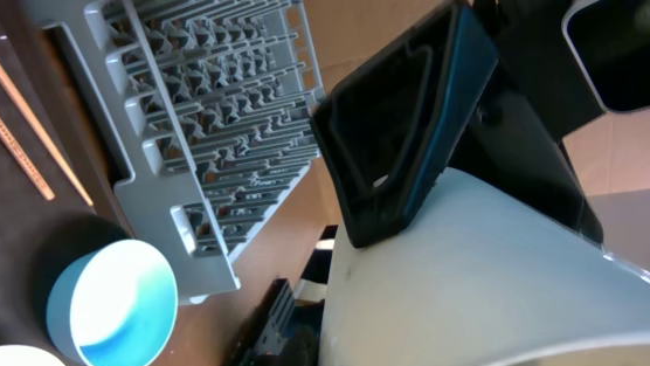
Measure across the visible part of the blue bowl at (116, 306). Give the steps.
Real size ~ 11.7 cm
Edges: (59, 276), (170, 332)
Apparent size = sqrt((170 - 59)**2 + (332 - 276)**2) = 124 px
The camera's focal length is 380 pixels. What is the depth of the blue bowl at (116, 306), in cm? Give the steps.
Depth = focal length * real size / apparent size = 380 * 11.7 / 124 = 35.9 cm
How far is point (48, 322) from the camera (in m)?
0.310
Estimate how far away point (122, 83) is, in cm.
34.1
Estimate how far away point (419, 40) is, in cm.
11.7
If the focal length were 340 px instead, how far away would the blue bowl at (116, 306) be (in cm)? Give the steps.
Depth = focal length * real size / apparent size = 340 * 11.7 / 124 = 32.1 cm
